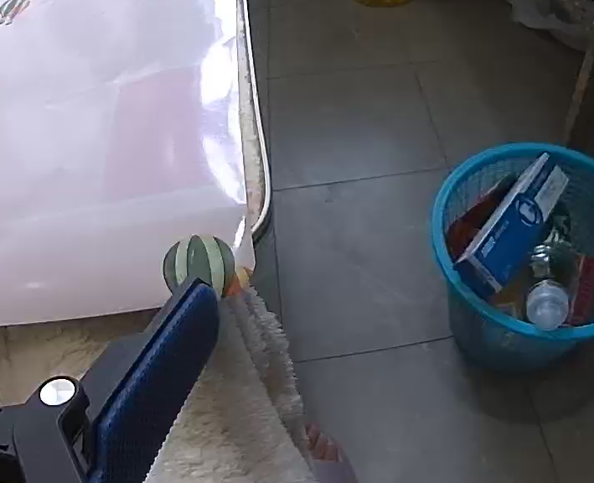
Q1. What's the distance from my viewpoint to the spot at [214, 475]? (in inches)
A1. About 7.9 inches.

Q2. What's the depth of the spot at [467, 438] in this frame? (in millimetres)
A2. About 588 millimetres.

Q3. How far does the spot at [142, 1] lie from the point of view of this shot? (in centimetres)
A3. About 34.4 centimetres.

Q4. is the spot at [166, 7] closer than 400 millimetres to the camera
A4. Yes.

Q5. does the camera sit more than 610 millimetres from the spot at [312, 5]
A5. Yes.

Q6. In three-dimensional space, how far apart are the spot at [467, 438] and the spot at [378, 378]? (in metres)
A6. About 0.139 metres.

